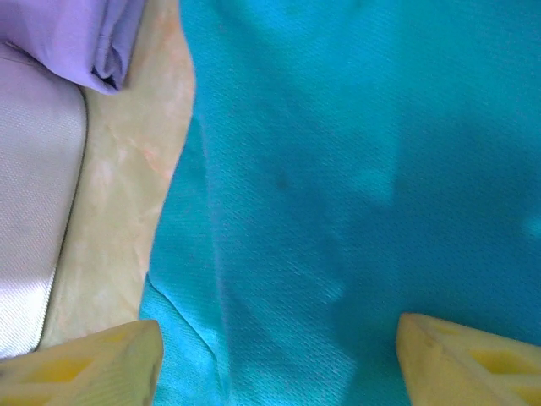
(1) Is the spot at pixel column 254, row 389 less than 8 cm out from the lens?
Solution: No.
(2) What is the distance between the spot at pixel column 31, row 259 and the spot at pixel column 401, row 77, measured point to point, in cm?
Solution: About 23.5 cm apart.
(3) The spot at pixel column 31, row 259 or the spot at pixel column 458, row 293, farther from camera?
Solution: The more distant is the spot at pixel column 31, row 259.
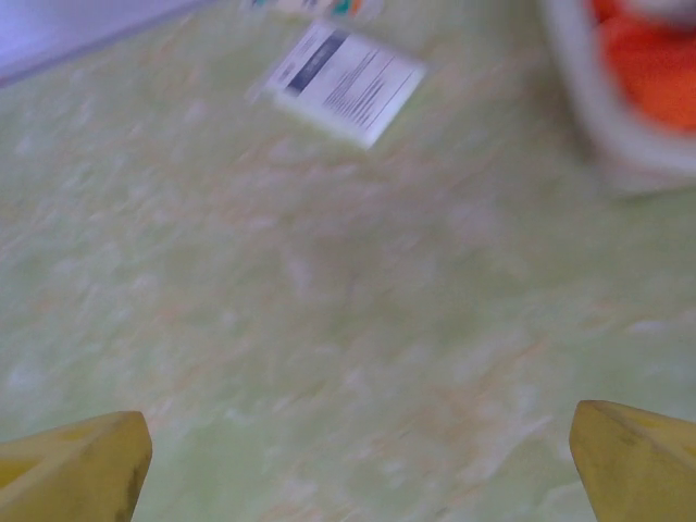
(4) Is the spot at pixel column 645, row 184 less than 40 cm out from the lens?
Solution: Yes.
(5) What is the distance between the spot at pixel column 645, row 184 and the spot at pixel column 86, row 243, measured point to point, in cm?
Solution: About 38.9 cm apart.
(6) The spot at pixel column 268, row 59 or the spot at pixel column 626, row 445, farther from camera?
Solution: The more distant is the spot at pixel column 268, row 59.
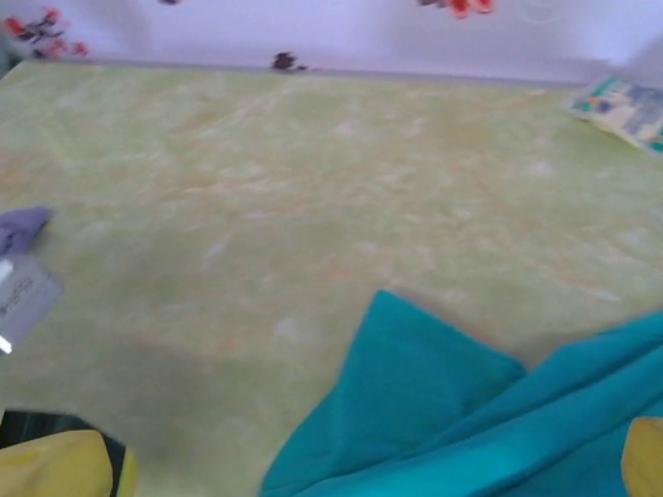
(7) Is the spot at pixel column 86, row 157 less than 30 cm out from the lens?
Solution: No.
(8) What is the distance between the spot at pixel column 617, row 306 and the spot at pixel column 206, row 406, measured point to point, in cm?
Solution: About 27.9 cm apart.
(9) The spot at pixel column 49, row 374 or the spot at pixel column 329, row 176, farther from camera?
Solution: The more distant is the spot at pixel column 329, row 176.
